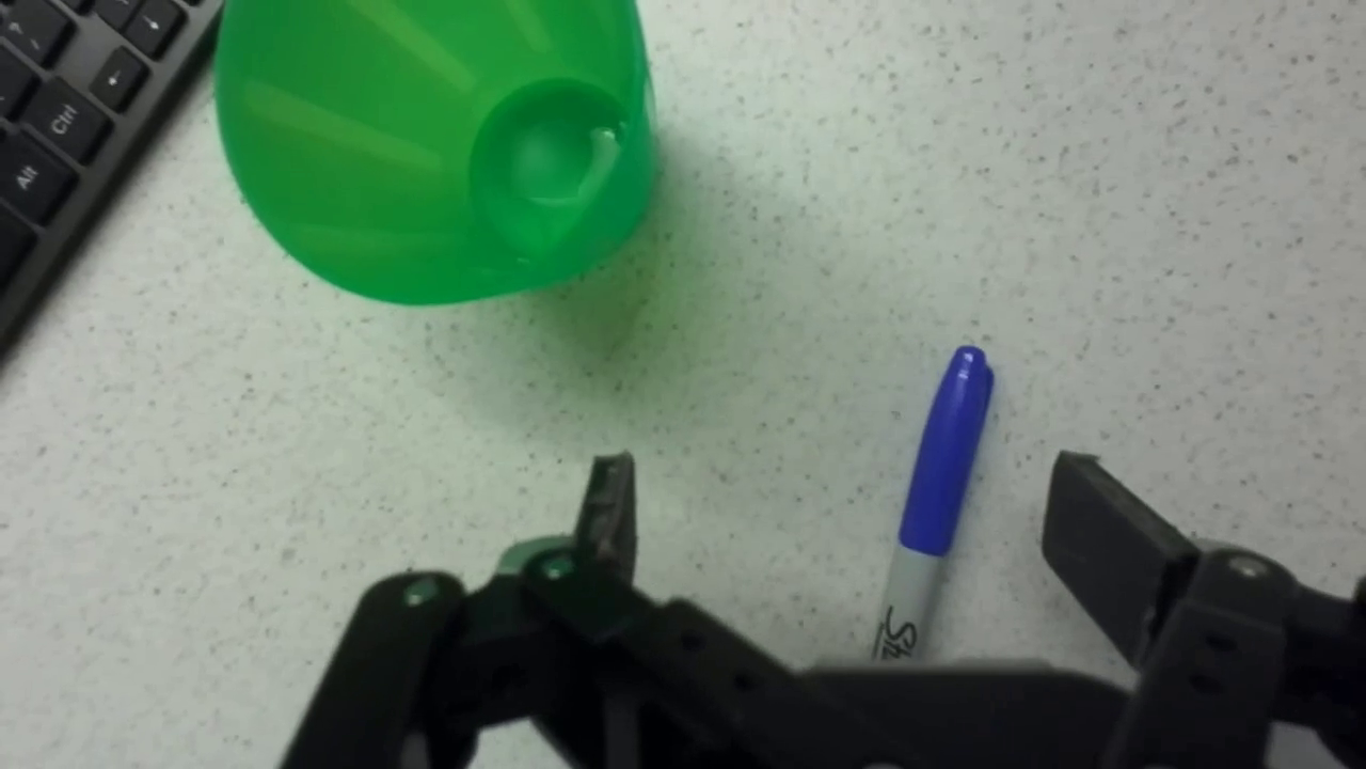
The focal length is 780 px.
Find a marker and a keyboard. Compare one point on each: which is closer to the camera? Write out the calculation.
Marker: pixel (955, 420), depth ≈ 19.3 cm
Keyboard: pixel (101, 57), depth ≈ 22.1 cm
Depths: 19.3 < 22.1
Closer: marker
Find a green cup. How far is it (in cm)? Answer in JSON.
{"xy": [476, 115], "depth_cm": 20.4}
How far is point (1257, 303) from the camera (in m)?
0.19
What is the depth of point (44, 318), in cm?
24.0
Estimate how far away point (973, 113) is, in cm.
19.6
